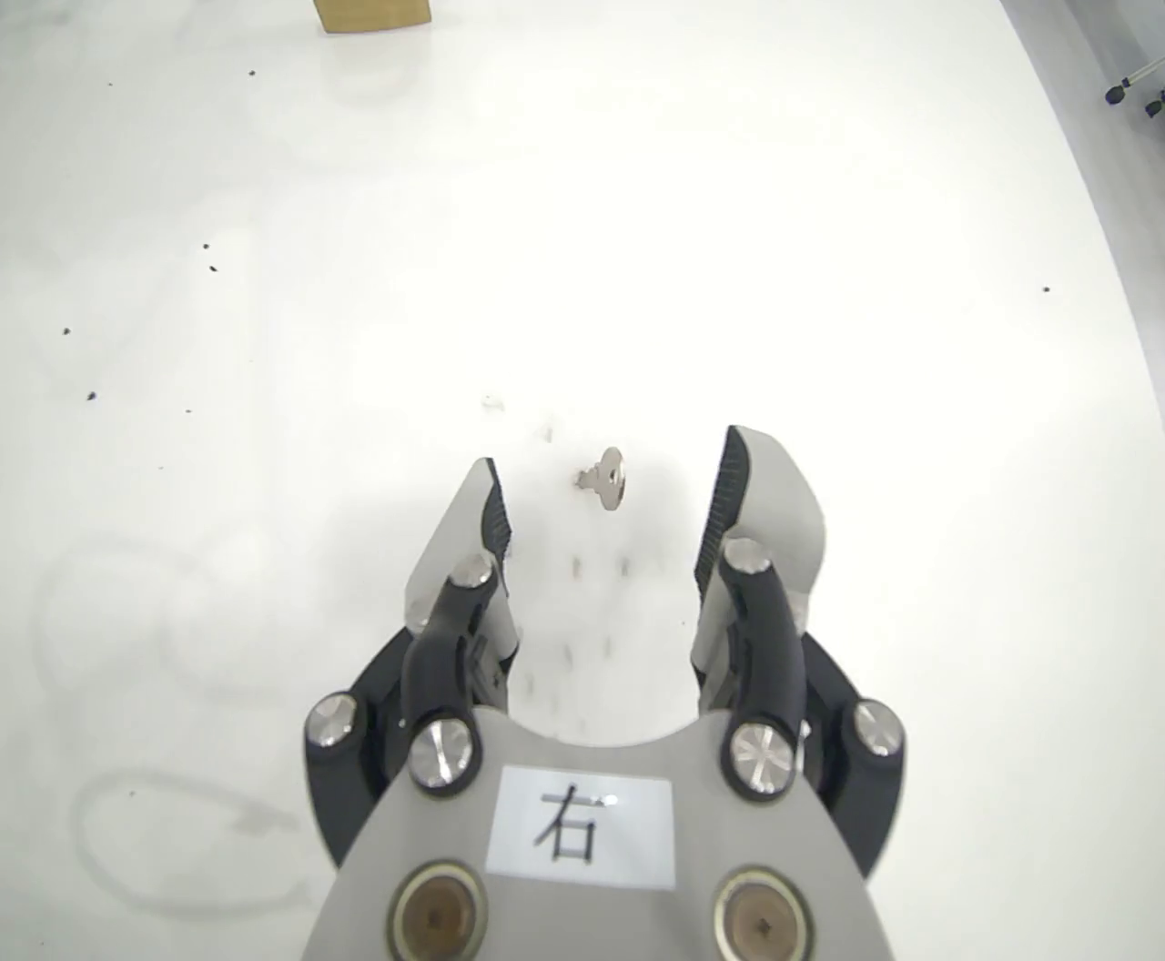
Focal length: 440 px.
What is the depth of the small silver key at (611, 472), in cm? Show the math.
Actual span ≈ 1.6 cm
Edge pixels: (595, 493), (623, 458)
Span in pixels = √((623 - 595)² + (493 - 458)²) = 45 px
Depth = focal length · actual span / span in pixels = 440 · 1.6 / 45 = 15.6 cm
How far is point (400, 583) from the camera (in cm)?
14.6
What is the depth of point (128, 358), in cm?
14.7
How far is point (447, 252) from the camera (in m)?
0.165
